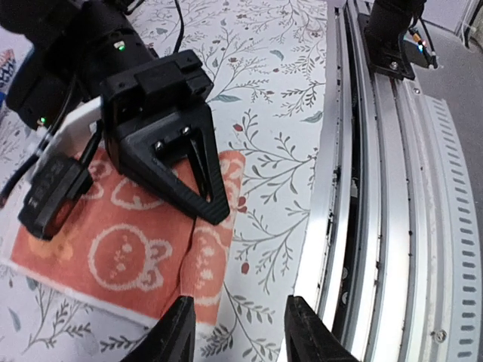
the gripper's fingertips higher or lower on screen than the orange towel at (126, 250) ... Lower.
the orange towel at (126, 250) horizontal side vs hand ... Left.
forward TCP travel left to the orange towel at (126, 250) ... 6.6 centimetres.
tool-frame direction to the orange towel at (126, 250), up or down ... Down.
